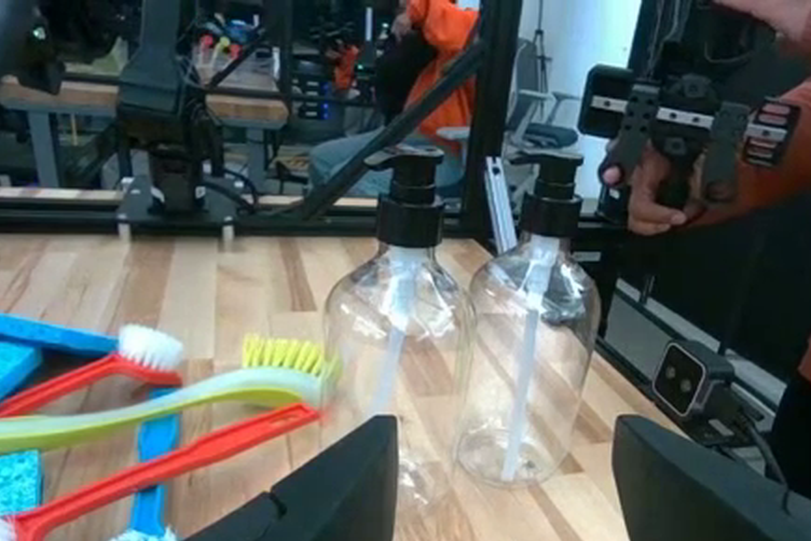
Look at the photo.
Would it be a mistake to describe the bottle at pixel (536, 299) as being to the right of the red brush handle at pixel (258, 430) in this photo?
no
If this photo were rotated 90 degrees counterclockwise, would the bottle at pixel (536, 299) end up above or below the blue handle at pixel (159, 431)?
above
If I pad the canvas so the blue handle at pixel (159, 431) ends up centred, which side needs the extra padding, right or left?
left
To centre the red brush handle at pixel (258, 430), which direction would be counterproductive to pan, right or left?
right
